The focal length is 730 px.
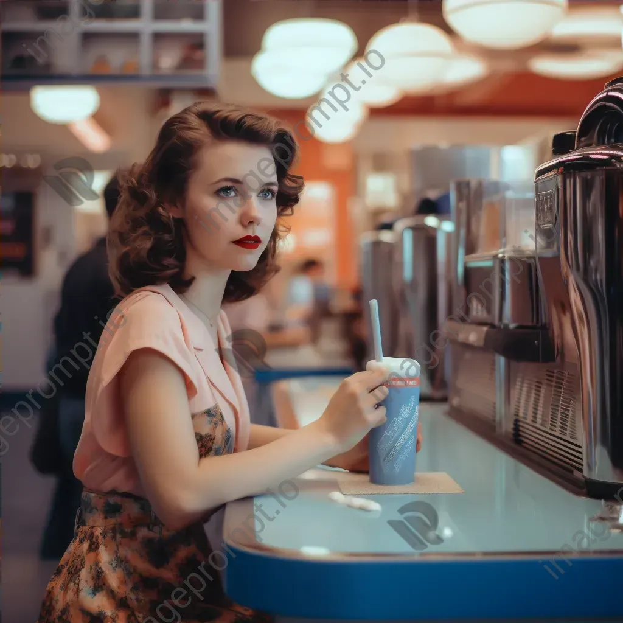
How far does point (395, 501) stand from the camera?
1.10 meters

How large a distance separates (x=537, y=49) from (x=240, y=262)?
26.0 ft

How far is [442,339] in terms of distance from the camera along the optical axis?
7.59 ft

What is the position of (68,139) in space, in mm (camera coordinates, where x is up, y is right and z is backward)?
(1828, -2585, -7797)

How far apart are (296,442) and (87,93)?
406 centimetres

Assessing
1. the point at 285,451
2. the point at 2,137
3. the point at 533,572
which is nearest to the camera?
the point at 533,572

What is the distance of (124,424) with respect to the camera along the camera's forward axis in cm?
112

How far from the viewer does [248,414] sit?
1307 mm

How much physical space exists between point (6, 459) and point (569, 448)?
490 cm

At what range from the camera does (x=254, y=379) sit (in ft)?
10.7

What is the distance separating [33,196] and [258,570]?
777cm

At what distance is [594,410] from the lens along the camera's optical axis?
1.09 metres

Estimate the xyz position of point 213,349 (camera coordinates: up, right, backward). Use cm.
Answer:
(-7, -17, -126)

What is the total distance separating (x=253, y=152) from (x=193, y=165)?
0.33 feet

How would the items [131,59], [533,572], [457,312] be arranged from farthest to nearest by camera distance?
[131,59]
[457,312]
[533,572]

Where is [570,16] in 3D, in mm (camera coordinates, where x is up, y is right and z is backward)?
(1814, 1597, -4512)

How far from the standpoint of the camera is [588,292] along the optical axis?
1.07 metres

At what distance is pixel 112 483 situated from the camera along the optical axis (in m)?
1.15

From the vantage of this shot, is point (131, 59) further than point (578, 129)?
Yes

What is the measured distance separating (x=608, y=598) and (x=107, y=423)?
2.36 feet

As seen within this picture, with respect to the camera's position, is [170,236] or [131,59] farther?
[131,59]

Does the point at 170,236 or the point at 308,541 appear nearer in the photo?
the point at 308,541

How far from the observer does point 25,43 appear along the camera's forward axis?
389 centimetres
